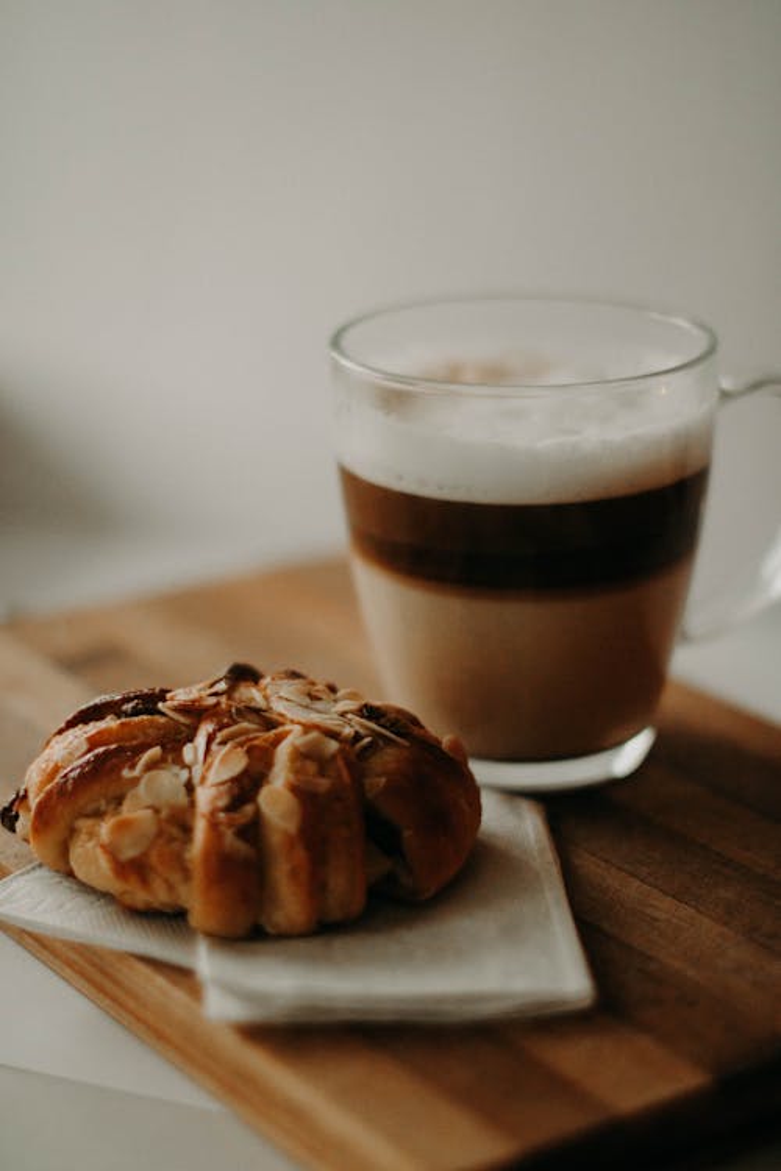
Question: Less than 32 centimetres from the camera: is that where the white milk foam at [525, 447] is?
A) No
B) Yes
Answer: A

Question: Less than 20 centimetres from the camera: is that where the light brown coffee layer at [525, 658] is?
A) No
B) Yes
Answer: A

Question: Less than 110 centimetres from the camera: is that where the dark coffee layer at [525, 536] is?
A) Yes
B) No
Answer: A

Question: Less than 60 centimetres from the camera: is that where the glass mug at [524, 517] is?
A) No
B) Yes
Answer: B

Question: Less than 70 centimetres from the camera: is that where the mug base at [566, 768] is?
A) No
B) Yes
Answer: B

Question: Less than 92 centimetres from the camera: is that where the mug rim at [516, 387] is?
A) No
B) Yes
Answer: B

